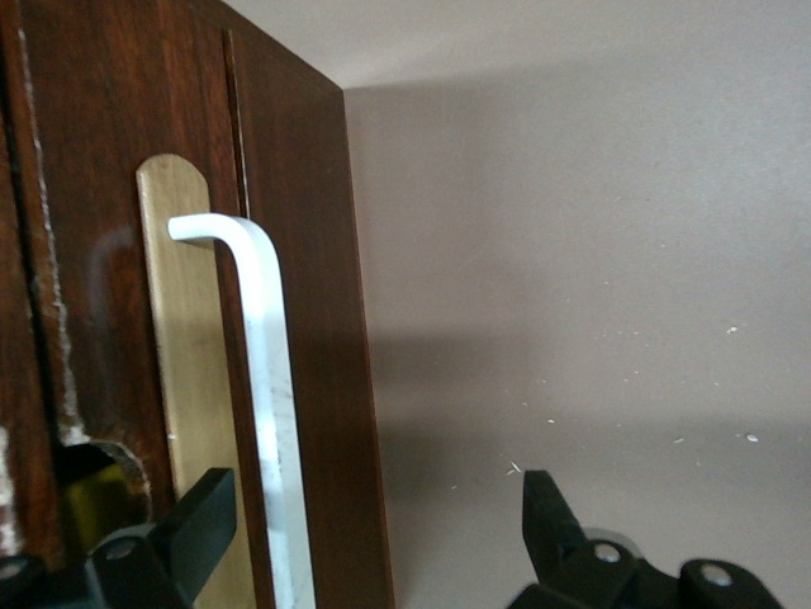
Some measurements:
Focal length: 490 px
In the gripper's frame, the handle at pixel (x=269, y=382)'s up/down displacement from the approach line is 0.041 m up.
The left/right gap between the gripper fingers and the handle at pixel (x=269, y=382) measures 0.033 m left.
